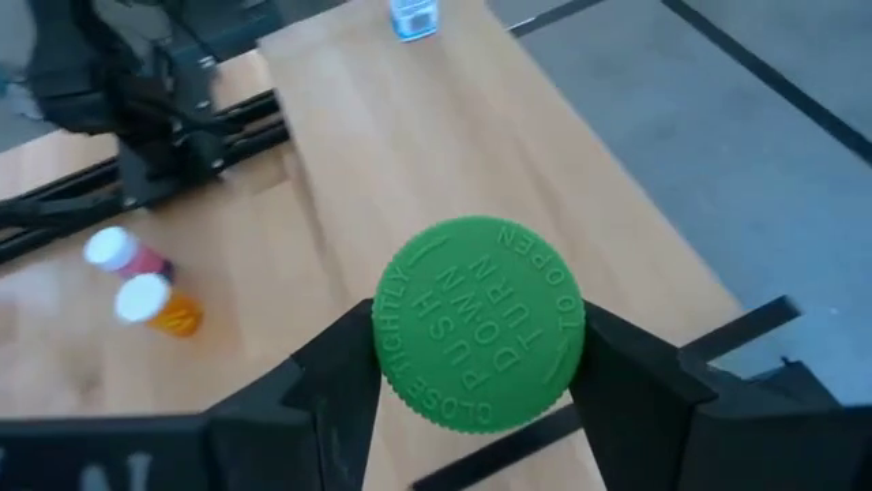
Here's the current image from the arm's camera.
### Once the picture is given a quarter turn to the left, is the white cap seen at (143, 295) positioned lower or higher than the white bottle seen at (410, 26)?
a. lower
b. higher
a. lower

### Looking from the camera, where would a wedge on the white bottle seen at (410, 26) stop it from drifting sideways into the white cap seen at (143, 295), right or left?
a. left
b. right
a. left

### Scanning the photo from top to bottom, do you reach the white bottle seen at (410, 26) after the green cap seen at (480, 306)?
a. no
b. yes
a. no

